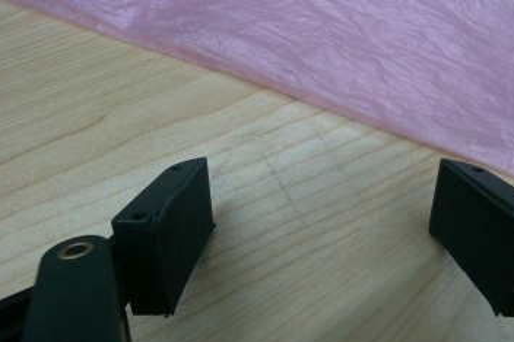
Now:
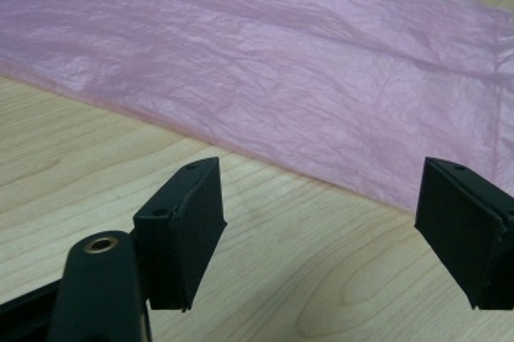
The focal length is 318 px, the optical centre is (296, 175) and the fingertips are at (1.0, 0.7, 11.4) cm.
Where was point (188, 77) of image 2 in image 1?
[261, 10]
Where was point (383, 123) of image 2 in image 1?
out of view
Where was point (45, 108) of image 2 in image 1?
[87, 51]
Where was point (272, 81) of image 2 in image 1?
[370, 17]
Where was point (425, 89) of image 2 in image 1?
out of view
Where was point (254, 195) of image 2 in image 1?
[359, 169]
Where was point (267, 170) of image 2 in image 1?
[375, 136]
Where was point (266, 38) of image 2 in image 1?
out of view
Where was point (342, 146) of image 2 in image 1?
[477, 106]
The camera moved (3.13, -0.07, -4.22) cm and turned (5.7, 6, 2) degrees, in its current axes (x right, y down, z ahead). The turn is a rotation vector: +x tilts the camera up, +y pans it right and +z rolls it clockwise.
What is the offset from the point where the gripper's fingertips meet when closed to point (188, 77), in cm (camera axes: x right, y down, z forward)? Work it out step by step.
In image 1: (261, 10)
Lens distortion: small
Corrected for the turn = (261, 10) rotated by (-5.7, -6, -2) degrees = (224, 48)
Shift in x = 224 - 188 = 36 px
Pixels from centre = 224 - 296 = -72 px
Depth = (focal length * move right - pixels from centre * move ahead) / shift = (318 * 3.13 - (-72) * (-4.22)) / 36 = (995.34 - 303.84) / 36 = 691.5 / 36 = 19.2 cm
Right of the camera = (x - centre x) * depth / focal length = (188 - 296) * 19.2 / 318 = -6.5 cm
Down from the camera = (y - centre y) * depth / focal length = (77 - 175) * 19.2 / 318 = -5.9 cm
From the fingertips = (right, down, depth) - fingertips = (-6.5, -5.9, 19.2) - (1.0, 0.7, 11.4) = (-7.5, -6.6, 7.8) cm
Between the fingers? no
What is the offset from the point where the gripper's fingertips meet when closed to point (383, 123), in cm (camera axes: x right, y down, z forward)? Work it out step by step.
In image 1: out of view, so can't triangulate
Estimated depth: about 18.6 cm
Right of the camera = (x - centre x) * depth / focal length = (383 - 296) * 18.6 / 318 = 5.1 cm
Down from the camera = (y - centre y) * depth / focal length = (123 - 175) * 18.6 / 318 = -3.0 cm
From the fingertips = (right, down, depth) - fingertips = (5.1, -3.0, 18.6) - (1.0, 0.7, 11.4) = (4.1, -3.7, 7.2) cm
Between the fingers? no
